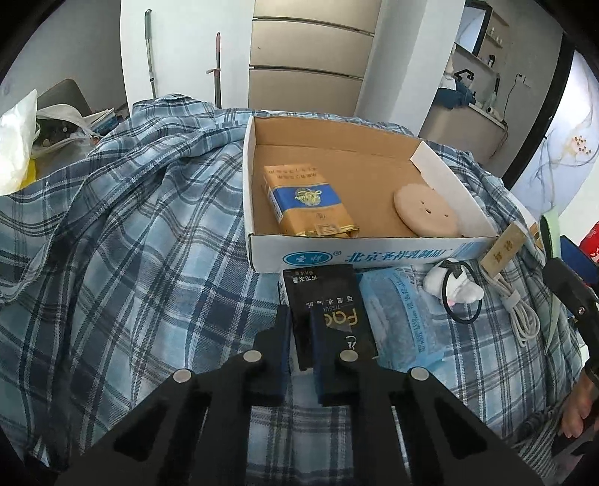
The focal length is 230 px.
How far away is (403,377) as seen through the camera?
6.8 centimetres

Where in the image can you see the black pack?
(330,314)

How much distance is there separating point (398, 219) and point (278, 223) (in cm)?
12.0

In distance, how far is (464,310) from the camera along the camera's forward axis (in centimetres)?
16.1

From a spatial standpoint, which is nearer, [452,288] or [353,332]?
[353,332]

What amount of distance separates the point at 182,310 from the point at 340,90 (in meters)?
1.109

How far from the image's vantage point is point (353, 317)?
0.125 meters

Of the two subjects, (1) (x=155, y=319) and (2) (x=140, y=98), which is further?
(2) (x=140, y=98)

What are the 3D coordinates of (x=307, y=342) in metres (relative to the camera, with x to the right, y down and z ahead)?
(0.004, 0.046, 0.111)

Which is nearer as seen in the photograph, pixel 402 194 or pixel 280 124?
pixel 402 194

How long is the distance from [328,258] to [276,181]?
0.265 ft

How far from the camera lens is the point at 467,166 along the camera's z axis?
29.2 centimetres

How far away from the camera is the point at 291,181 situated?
18.6 cm

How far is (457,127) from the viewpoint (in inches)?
41.49

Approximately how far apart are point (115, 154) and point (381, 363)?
12.81 inches

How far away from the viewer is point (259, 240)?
123mm

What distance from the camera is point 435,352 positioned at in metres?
0.113

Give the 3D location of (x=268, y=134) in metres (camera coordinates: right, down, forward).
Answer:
(-0.037, -0.138, 0.243)
